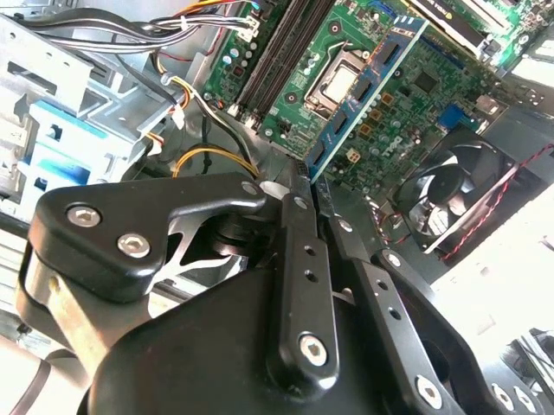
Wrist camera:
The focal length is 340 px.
**Question:** i need the depth for the ram located at (x=368, y=91)
Report lengths in centimetres.
**Answer:** Approximately 14.6cm

**Question:** What is the depth value of the point at (x=22, y=282)? Report lengths in centimetres.
**Answer:** Approximately 8.4cm

**Question:** Which object lies further away from the lens, the point at (x=445, y=250) or the point at (x=402, y=311)?
**Answer:** The point at (x=445, y=250)

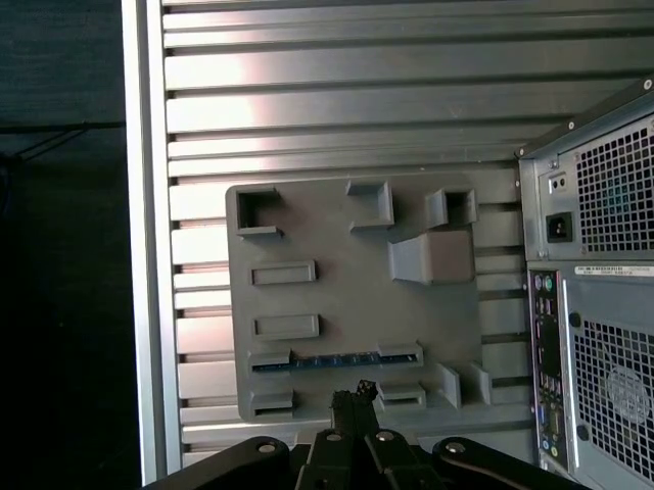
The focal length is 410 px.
**Question:** i need the depth for the ram located at (x=333, y=359)
Report lengths in centimetres.
**Answer:** Approximately 34.4cm

**Question:** What is the depth value of the grey fixture located at (x=347, y=254)? Report lengths in centimetres.
**Answer:** Approximately 35.8cm

